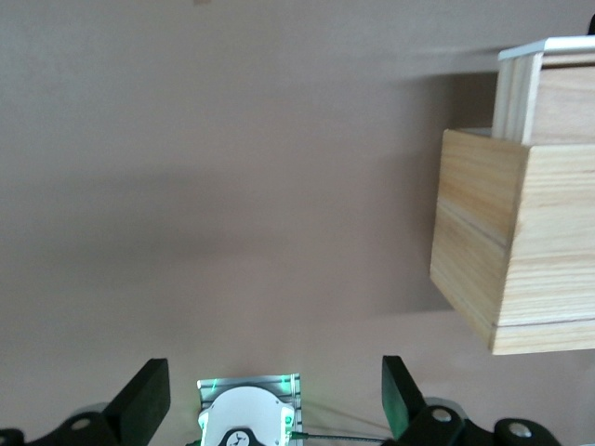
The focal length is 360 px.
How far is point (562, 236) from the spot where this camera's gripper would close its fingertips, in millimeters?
374

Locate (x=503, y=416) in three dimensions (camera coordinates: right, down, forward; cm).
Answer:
(44.1, 41.2, 77.5)

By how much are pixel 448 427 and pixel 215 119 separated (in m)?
0.502

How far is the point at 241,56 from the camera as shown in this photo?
0.495 meters

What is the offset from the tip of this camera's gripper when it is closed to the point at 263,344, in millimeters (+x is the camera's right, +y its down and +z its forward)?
(-58, 156, 506)

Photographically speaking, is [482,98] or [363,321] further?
[363,321]

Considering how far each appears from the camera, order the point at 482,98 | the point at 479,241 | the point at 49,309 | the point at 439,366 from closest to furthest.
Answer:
the point at 479,241 < the point at 482,98 < the point at 49,309 < the point at 439,366

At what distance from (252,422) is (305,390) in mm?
125

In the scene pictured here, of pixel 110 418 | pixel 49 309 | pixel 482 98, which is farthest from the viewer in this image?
pixel 49 309

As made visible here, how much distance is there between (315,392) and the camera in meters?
0.719

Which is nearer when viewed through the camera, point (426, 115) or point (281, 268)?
point (426, 115)

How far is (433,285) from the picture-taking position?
645 millimetres

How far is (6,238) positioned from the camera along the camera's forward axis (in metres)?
0.569

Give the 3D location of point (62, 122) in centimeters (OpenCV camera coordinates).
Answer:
(-34.1, -15.0, 51.2)

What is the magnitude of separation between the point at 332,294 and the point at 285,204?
7.29 inches

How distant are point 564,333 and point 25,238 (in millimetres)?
779

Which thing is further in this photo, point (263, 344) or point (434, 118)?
point (263, 344)

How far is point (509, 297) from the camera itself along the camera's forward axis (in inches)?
16.19

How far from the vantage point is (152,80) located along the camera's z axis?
19.65 inches

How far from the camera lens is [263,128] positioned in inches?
20.90

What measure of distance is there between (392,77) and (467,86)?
0.113m

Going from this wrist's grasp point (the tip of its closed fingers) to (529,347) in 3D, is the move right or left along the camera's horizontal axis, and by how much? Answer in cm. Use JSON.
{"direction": "right", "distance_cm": 29.0}

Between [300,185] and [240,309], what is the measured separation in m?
0.250

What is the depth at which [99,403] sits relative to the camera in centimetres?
69.6

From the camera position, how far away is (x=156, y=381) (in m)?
0.138

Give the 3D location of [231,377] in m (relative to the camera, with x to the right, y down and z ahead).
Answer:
(-0.134, 0.292, 0.694)

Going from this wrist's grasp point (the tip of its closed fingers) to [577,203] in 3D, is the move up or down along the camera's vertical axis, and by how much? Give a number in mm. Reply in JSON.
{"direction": "up", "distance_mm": 86}
